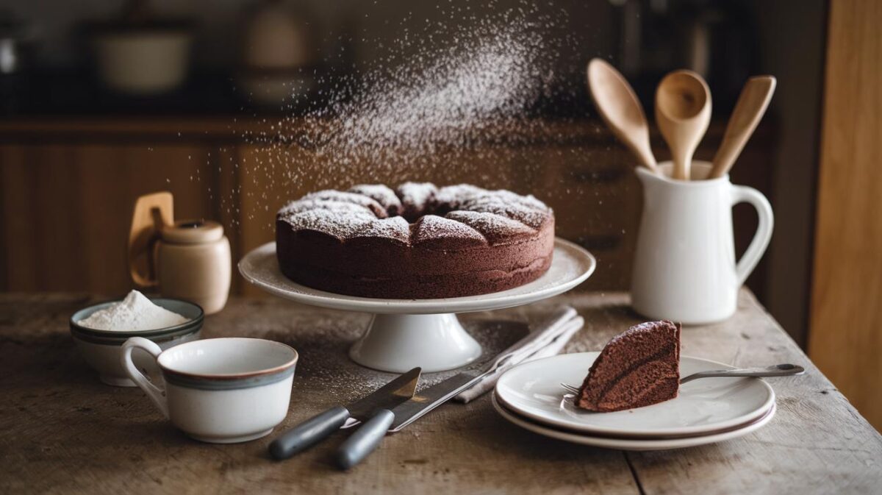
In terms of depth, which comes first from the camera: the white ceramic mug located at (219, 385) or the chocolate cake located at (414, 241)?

white ceramic mug

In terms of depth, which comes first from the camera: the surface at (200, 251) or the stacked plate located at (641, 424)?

stacked plate located at (641, 424)

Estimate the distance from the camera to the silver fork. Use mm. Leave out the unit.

1031

